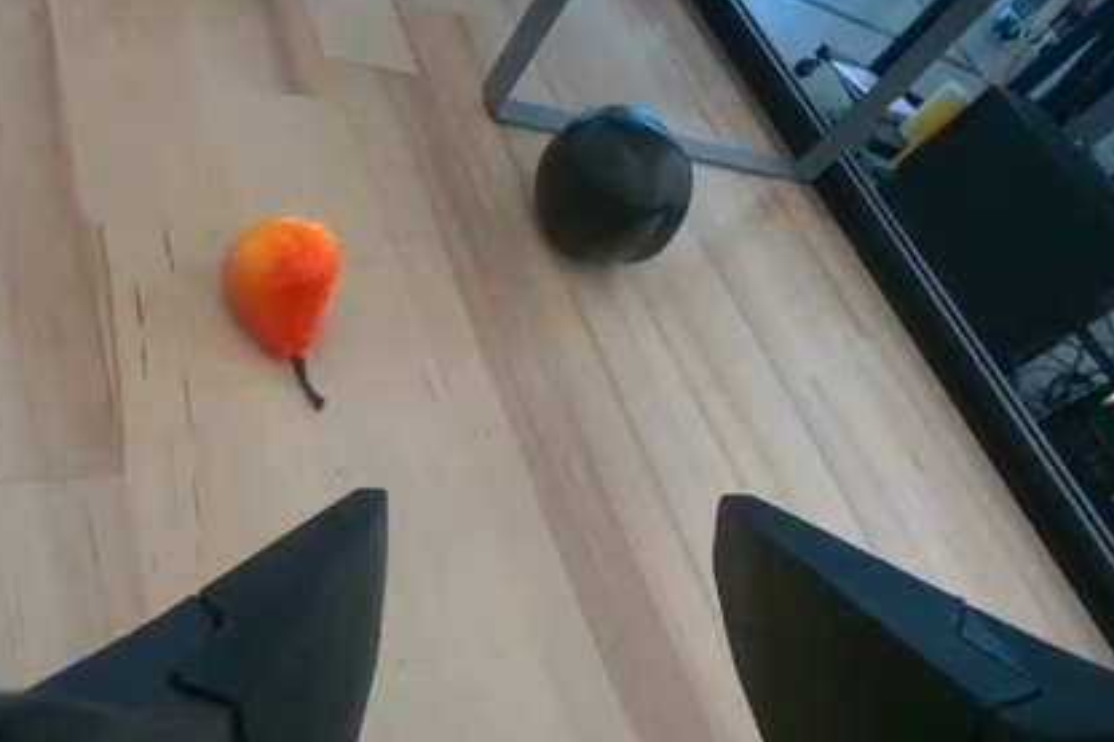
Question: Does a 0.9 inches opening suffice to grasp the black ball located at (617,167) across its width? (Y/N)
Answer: N

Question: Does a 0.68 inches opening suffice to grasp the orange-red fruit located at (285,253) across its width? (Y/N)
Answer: N

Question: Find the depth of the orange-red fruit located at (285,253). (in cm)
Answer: 21.8 centimeters

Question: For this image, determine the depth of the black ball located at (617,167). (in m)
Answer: 0.301 meters

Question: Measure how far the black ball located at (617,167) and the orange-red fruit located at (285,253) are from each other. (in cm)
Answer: 13.4 centimeters

